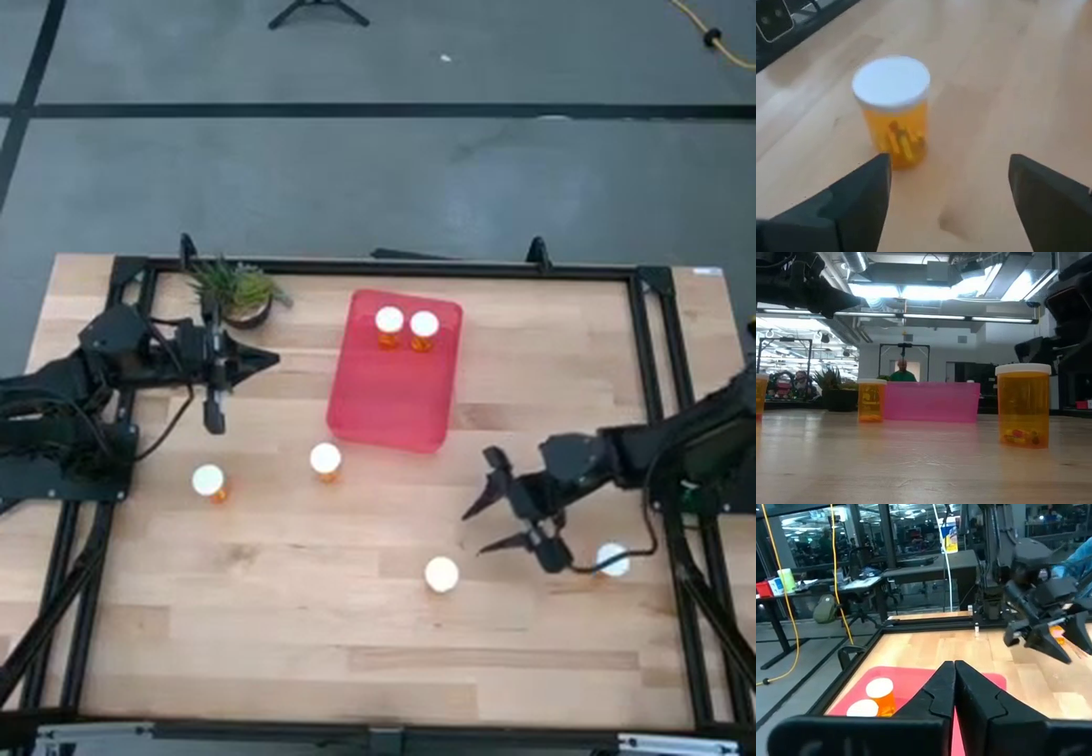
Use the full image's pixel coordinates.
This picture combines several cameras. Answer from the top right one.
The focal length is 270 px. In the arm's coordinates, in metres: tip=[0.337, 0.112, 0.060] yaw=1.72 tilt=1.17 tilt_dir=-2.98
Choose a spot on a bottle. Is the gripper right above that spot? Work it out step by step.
Bottle: pixel (891, 109)
Where the gripper would land: (946, 235)
Gap right in the image ≈ -0.028 m
Gap up in the image ≈ 0.044 m
Image right, in the arm's axes = (cos(yaw), sin(yaw)) = (cos(1.72), sin(1.72)) = (-0.149, 0.989)
Image up, in the arm's axes = (-sin(yaw), cos(yaw)) = (-0.989, -0.149)
Move = gap right × image right + gap up × image up = -0.028 × (-0.149, 0.989) + 0.044 × (-0.989, -0.149) = (-0.039, -0.034) m
Goal = tip + move = (0.337, 0.112) + (-0.039, -0.034) = (0.298, 0.078) m
Length of the move = √((-0.039)² + (-0.034)²) = 0.052 m
Lined up (within 0.02 m)? 0.052 ≥ 0.02, so no
